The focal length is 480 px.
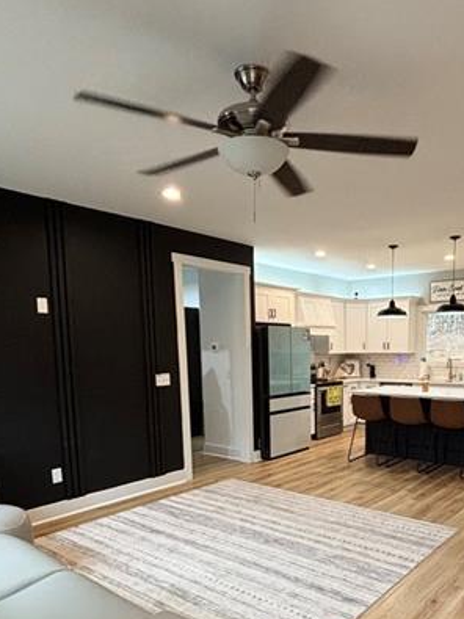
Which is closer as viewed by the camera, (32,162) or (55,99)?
(55,99)

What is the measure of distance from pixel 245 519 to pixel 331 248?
3.49 m

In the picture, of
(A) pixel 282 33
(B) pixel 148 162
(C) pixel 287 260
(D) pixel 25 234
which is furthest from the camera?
(C) pixel 287 260

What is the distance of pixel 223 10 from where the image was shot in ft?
6.57

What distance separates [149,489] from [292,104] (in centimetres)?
391

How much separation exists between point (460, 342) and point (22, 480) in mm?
6293

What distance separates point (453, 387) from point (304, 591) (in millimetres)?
3958

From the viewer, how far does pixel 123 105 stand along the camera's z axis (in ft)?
6.79

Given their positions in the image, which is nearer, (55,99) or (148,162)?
(55,99)

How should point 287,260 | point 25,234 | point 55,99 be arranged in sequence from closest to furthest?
point 55,99, point 25,234, point 287,260

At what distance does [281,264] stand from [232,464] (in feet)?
10.3

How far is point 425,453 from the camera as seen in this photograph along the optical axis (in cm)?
499

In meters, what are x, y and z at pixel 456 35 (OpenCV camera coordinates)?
(0.88, -1.02, 1.97)

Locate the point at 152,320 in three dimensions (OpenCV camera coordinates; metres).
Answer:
(-0.74, 0.17, 5.04)

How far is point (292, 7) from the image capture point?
6.39 feet

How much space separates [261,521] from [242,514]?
0.80 ft

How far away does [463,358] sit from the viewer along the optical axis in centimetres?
715

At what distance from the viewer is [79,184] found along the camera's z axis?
406cm

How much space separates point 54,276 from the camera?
444cm

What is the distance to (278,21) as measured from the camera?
203 centimetres

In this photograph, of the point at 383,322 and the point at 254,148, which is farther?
the point at 383,322

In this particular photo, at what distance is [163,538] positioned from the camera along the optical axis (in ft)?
11.4

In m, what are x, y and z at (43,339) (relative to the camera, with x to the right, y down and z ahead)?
(-1.50, 0.31, 4.30)
